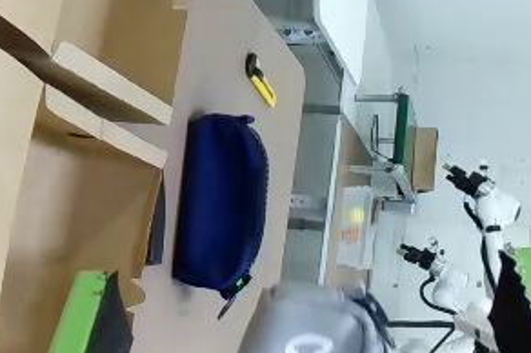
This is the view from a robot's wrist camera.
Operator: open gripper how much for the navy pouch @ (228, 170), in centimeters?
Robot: 10.9
